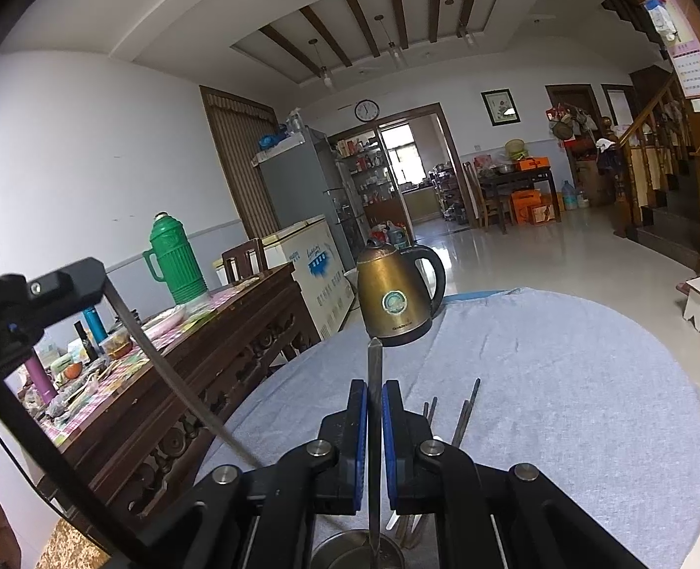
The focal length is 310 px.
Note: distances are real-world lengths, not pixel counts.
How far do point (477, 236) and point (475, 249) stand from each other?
0.62 m

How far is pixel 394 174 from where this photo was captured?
4.53 m

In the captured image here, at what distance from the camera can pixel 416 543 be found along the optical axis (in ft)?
0.75

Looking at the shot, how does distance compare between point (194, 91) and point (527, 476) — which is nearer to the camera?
point (527, 476)

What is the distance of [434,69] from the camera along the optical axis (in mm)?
3665

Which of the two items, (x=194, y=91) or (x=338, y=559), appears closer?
(x=338, y=559)

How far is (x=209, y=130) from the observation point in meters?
2.33

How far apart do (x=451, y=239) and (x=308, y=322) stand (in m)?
3.39

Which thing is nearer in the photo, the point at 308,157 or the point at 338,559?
the point at 338,559

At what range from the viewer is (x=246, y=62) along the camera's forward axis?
234.4 cm

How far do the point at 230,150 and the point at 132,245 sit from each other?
5.138 ft

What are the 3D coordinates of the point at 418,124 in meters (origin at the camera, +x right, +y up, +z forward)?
(1.037, 2.563, 4.282)

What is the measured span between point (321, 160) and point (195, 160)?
1.30 m

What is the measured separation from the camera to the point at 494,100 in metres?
3.64

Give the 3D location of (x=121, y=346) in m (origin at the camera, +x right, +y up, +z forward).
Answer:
(-0.638, -0.153, 0.656)

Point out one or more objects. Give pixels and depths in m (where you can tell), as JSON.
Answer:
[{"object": "long thin metal utensil", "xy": [178, 381]}, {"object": "flat metal utensil", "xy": [375, 361]}, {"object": "green thermos", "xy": [175, 262], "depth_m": 0.859}, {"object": "dark carved wooden table", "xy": [227, 356], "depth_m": 0.675}]

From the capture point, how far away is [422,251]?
0.67m

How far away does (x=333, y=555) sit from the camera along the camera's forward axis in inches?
6.82
